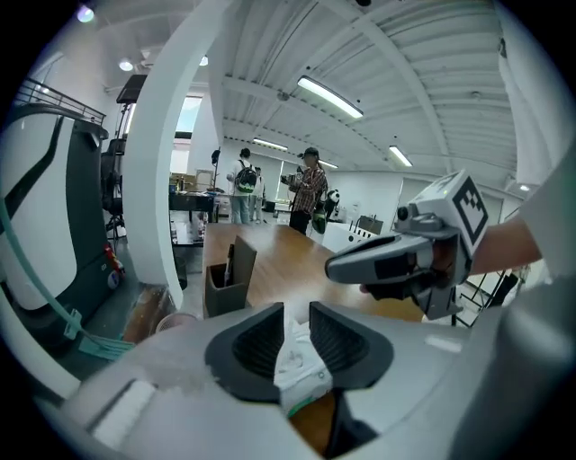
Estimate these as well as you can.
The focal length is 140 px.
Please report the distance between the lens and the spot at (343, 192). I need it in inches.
about 208.6 in
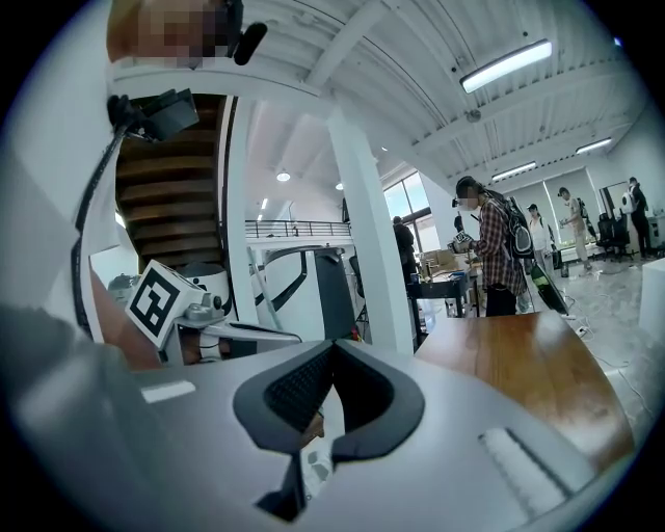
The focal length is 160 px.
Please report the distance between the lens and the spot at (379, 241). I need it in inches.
about 39.3 in
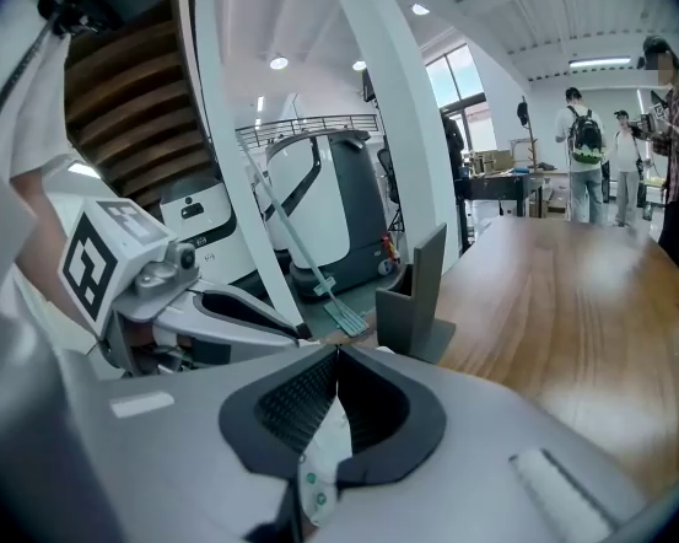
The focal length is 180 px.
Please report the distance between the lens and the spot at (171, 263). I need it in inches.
about 4.5 in
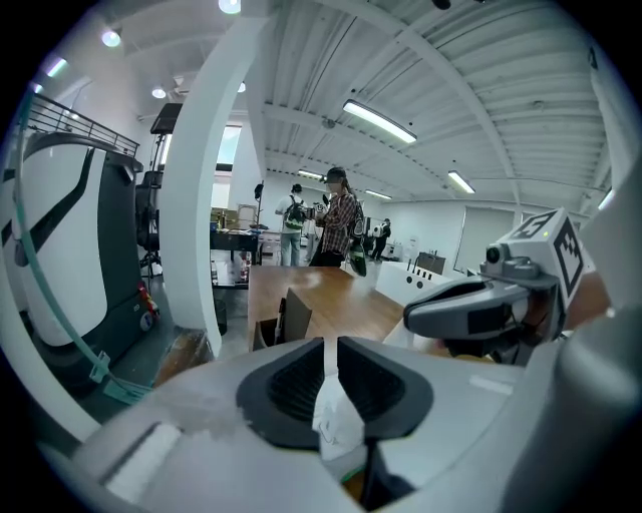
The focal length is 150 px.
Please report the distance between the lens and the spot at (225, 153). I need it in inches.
about 172.7 in
